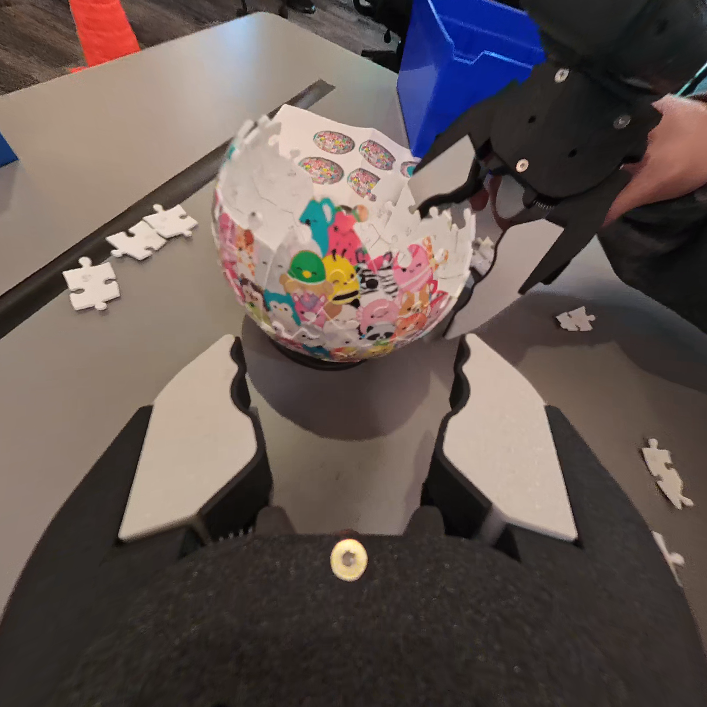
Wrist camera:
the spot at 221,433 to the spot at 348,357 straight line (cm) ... 8
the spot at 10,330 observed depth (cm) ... 17
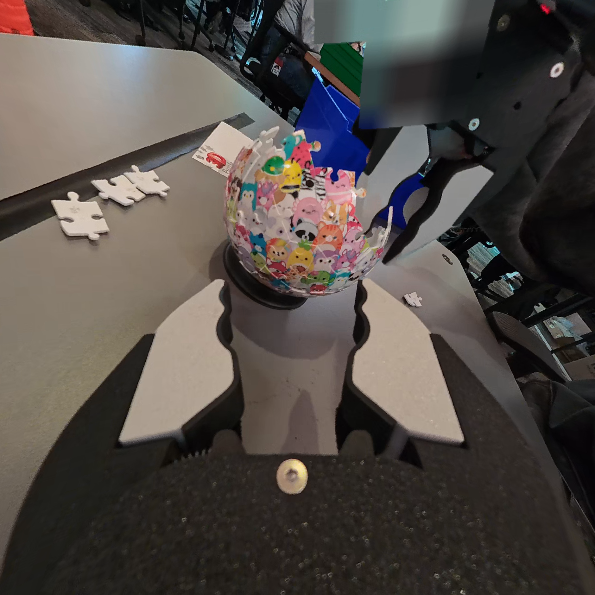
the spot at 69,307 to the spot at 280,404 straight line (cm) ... 14
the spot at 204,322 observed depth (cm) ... 9
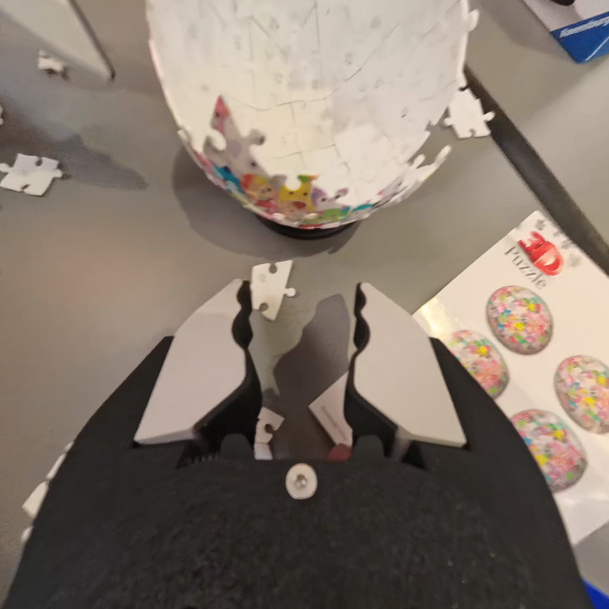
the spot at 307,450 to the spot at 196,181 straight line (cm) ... 19
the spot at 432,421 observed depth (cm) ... 6
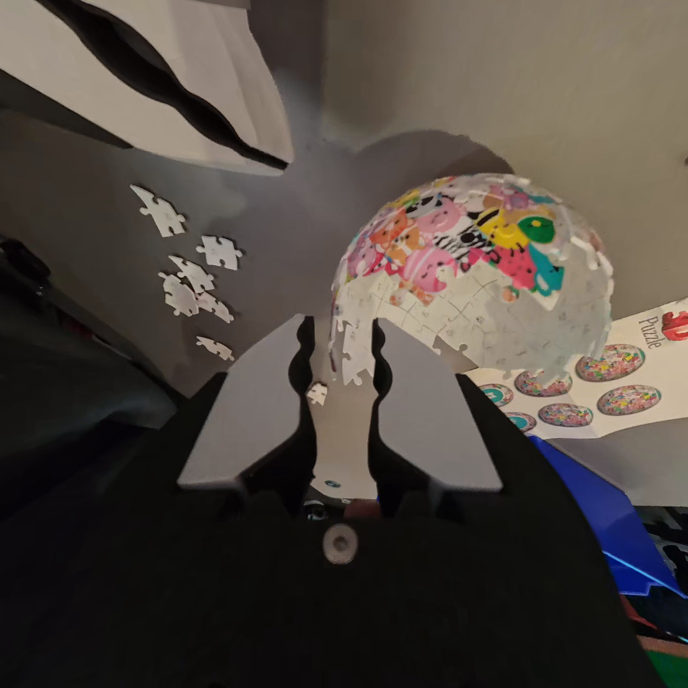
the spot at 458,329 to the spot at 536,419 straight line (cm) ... 28
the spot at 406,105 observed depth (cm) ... 15
